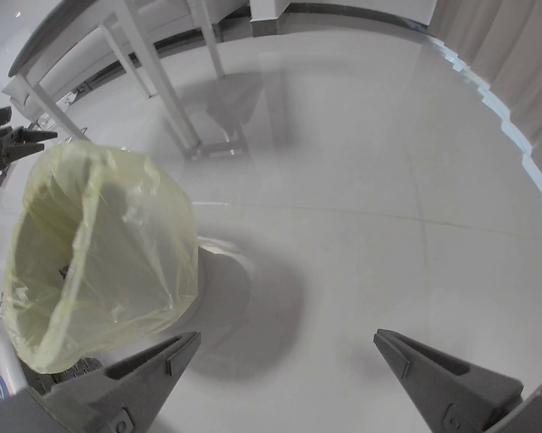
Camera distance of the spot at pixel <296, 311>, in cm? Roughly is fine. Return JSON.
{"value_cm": 27}
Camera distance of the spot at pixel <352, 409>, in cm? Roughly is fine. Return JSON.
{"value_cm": 19}
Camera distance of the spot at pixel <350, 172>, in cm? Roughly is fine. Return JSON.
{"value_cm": 37}
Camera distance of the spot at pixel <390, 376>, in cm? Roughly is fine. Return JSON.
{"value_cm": 20}
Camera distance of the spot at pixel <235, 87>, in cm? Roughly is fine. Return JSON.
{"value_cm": 57}
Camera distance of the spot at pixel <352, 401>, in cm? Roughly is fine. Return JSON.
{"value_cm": 20}
